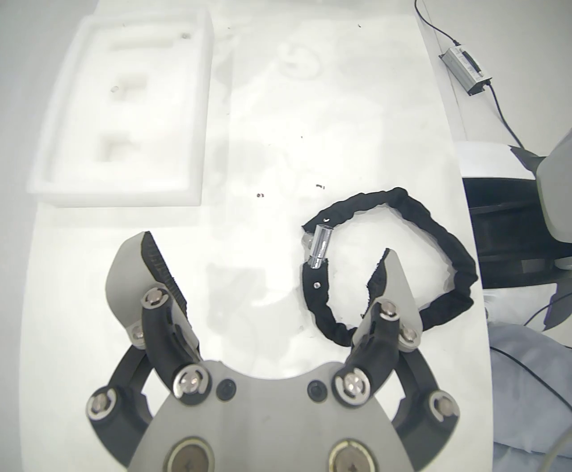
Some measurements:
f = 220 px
**Between the power brick at pixel (466, 69) and the lock cylinder at pixel (320, 245), which is further from where the shot was taken? Reply in plain English.**
Of the two, the lock cylinder at pixel (320, 245) and the power brick at pixel (466, 69), the farther is the power brick.

**Judge whether pixel (408, 316) lies more than 53 mm away from the camera. Write 1 for yes and 0 for no.**
1

**Out of pixel (55, 377) and pixel (468, 131), which one is the farther away? Reply in plain English.**
Seen from the camera, of pixel (55, 377) and pixel (468, 131) the further one is pixel (468, 131).

